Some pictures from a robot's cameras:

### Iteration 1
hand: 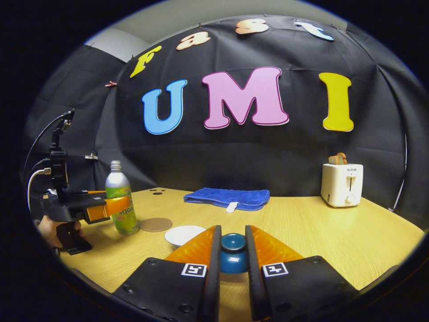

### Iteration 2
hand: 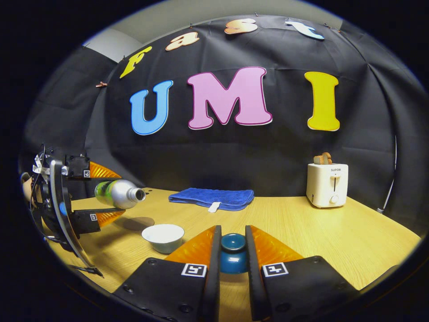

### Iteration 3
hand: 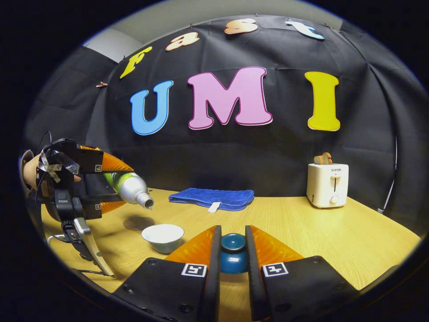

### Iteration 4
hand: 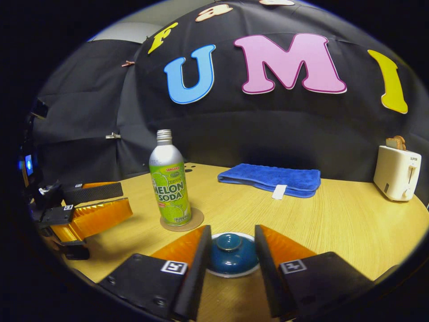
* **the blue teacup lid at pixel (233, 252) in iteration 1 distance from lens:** 0.094m
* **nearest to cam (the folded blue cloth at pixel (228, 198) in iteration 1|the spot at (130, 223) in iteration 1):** the spot at (130, 223) in iteration 1
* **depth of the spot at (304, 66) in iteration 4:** 0.307m
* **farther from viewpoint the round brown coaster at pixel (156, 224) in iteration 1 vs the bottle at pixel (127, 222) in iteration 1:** the round brown coaster
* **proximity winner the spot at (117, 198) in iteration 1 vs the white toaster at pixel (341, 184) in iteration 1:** the spot at (117, 198) in iteration 1
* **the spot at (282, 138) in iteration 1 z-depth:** 0.531m
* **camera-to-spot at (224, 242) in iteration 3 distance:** 0.104m
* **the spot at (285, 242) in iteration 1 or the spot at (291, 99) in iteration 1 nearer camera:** the spot at (285, 242) in iteration 1
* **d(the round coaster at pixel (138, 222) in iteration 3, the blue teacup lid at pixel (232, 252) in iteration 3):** 0.390m
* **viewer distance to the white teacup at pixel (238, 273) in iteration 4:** 0.088m
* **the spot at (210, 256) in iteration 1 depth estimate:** 0.081m
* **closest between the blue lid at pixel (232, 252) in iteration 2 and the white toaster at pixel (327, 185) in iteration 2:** the blue lid
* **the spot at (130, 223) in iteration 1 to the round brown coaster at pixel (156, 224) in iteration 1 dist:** 0.101m
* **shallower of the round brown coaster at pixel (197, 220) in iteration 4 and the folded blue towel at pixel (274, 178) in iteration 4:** the round brown coaster
